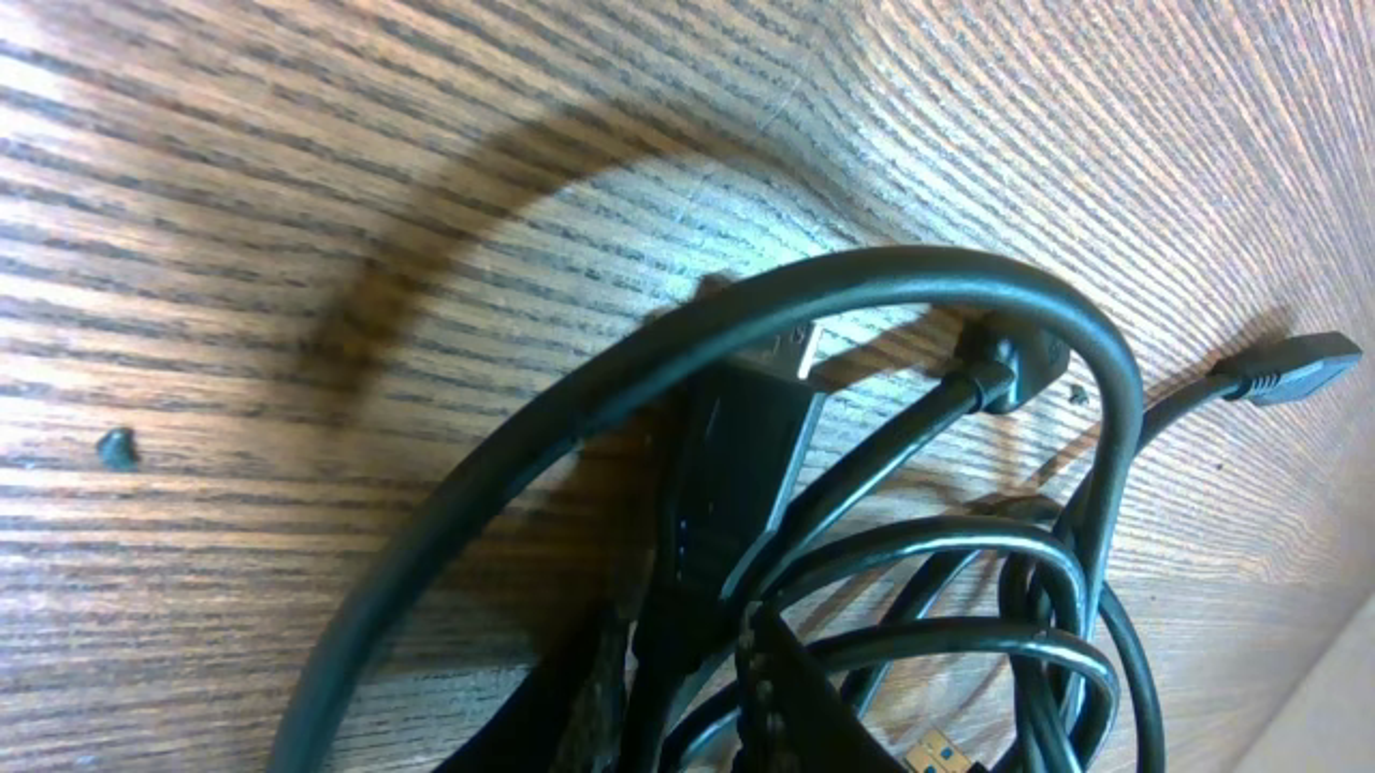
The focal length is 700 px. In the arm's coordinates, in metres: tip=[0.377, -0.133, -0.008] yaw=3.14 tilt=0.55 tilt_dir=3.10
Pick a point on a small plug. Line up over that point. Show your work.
Small plug: at (1285, 368)
Where the gripper would land: (682, 635)
Offset right in the picture ≈ 0.177 m
Offset up in the picture ≈ -0.001 m
Picture right, in the arm's axes = (cos(yaw), sin(yaw)) = (cos(3.14), sin(3.14)) = (-1.000, 0.002)
Picture up, in the arm's axes = (-sin(yaw), cos(yaw)) = (-0.002, -1.000)
Move = offset right * picture right + offset up * picture up = 0.177 * (-1.000, 0.002) + (-0.001) * (-0.002, -1.000) = (-0.177, 0.001) m
New position = tip + move = (0.377, -0.133) + (-0.177, 0.001) = (0.200, -0.132) m
Length of the move = sqrt((-0.177)^2 + 0.001^2) = 0.177 m
Lined up before moving (within 0.02 m)? 0.177 >= 0.02, so no
